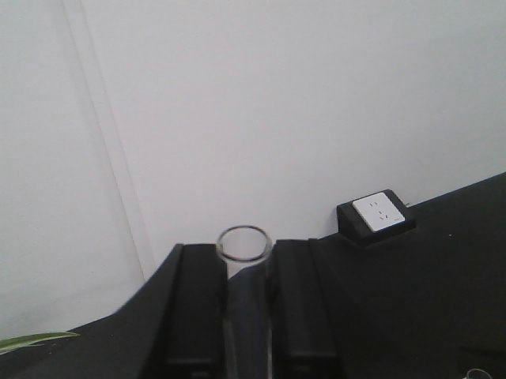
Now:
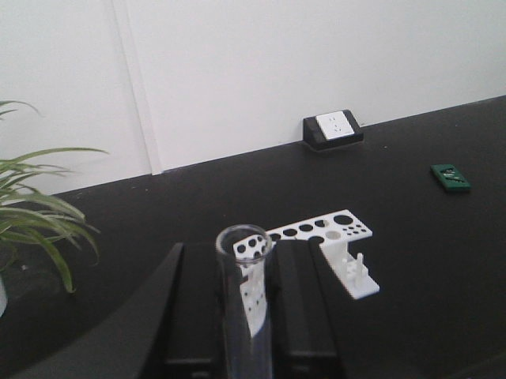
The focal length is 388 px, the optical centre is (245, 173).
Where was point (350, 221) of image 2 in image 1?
out of view
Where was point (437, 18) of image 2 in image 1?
[478, 74]
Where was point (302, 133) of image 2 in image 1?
[337, 224]
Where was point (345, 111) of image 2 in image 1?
[386, 192]
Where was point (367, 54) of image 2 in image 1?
[404, 123]
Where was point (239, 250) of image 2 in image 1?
moved
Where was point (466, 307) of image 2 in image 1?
out of view
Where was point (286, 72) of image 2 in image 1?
[311, 153]
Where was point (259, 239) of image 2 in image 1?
moved
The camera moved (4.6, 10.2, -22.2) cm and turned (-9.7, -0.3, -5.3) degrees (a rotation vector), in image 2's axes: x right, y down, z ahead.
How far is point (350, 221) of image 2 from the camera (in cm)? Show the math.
Match in image 1: out of view, so can't triangulate
Depth by eye ~ 63.0 cm
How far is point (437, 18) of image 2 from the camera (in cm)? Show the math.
Match in image 1: (478, 74)
Lens distortion: small
With the camera's turn undone = (478, 74) rotated by (9.7, 0.3, 5.3) degrees = (506, 24)
Parallax in x = 506 - 437 = 69 px
Pixels from centre = 506 - 245 = 261 px
Depth = (focal length * move right - pixels from centre * move ahead) / parallax = (388 * 4.6 - 261 * (-22.2)) / 69 = (1784.8 - (-5794.2)) / 69 = 7579 / 69 = 109.8 cm
